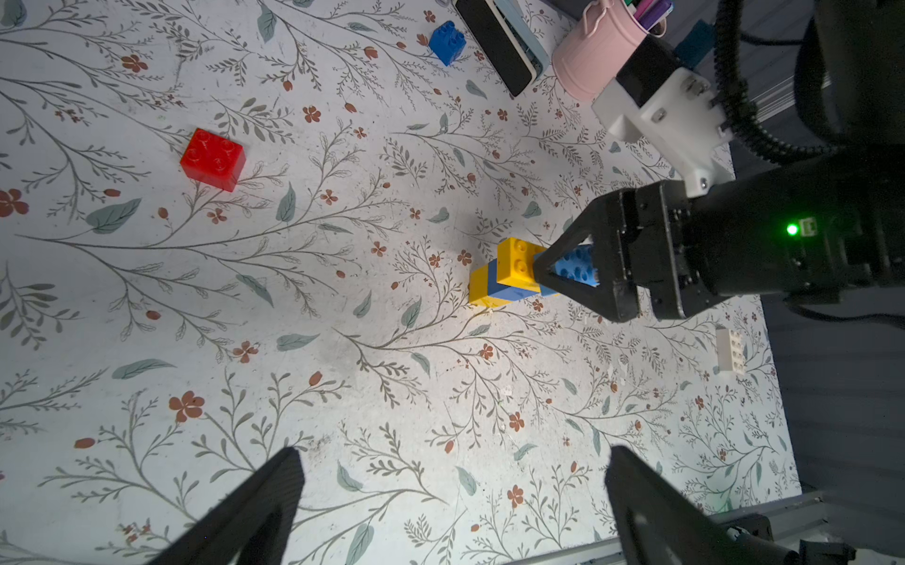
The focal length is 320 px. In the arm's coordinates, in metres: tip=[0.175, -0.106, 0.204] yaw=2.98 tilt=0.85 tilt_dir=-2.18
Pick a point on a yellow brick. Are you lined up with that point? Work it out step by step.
Yellow brick: pixel (516, 252)
Going straight down, the gripper lands at: (348, 407)
Error right in the picture ≈ 0.101 m
Error up in the picture ≈ 0.110 m
Picture right, in the arm's axes = (cos(yaw), sin(yaw)) = (cos(2.98), sin(2.98)) = (-0.987, 0.161)
Picture up, in the arm's axes = (-sin(yaw), cos(yaw)) = (-0.161, -0.987)
Move = error right * picture right + error up * picture up = 0.101 * (-0.987, 0.161) + 0.110 * (-0.161, -0.987) = (-0.117, -0.092) m
Goal = tip + move = (0.175, -0.106) + (-0.117, -0.092) = (0.058, -0.198) m
Length of the move = sqrt((-0.117)^2 + (-0.092)^2) = 0.149 m
Lined up (within 0.02 m)? 0.149 >= 0.02, so no
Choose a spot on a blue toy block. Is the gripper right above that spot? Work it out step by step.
Blue toy block: pixel (448, 40)
Going straight down, the gripper lands at: (348, 407)
Error right in the picture ≈ 0.078 m
Error up in the picture ≈ 0.383 m
Picture right, in the arm's axes = (cos(yaw), sin(yaw)) = (cos(2.98), sin(2.98)) = (-0.987, 0.161)
Picture up, in the arm's axes = (-sin(yaw), cos(yaw)) = (-0.161, -0.987)
Move = error right * picture right + error up * picture up = 0.078 * (-0.987, 0.161) + 0.383 * (-0.161, -0.987) = (-0.139, -0.365) m
Goal = tip + move = (0.175, -0.106) + (-0.139, -0.365) = (0.036, -0.471) m
Length of the move = sqrt((-0.139)^2 + (-0.365)^2) = 0.391 m
Lined up (within 0.02 m)? 0.391 >= 0.02, so no
